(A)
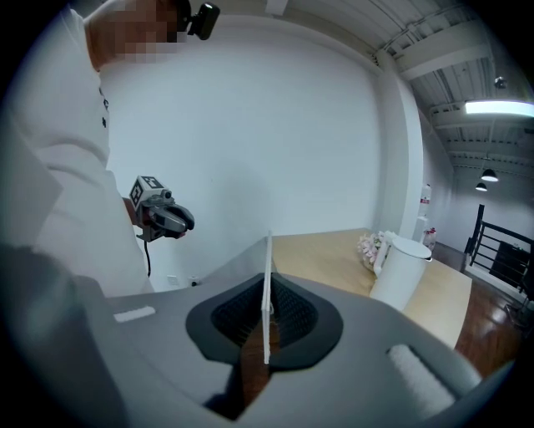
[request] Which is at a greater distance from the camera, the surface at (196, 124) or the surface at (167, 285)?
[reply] surface at (167, 285)
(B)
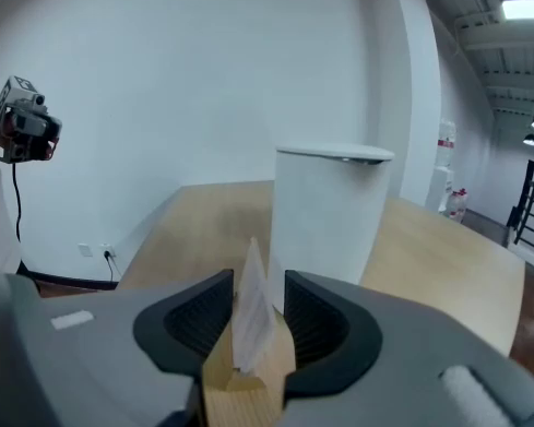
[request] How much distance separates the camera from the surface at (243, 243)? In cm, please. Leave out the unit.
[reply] 39.0
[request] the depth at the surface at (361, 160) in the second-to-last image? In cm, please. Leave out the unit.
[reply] 89.0
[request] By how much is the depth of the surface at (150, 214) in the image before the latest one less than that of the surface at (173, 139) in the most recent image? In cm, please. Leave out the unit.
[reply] 43.1
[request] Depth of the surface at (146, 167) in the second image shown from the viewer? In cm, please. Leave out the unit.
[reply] 68.8
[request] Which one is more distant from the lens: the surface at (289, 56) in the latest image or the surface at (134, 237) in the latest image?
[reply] surface at (134, 237) in the latest image
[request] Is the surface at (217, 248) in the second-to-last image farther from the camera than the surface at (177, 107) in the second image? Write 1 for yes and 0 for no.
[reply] 1
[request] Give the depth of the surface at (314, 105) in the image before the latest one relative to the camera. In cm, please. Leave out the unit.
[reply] 73.4
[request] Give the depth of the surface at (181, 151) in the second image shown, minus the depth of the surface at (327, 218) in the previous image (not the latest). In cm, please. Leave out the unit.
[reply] -24.6
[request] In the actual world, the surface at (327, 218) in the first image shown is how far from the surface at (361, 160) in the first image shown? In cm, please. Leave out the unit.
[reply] 58.5
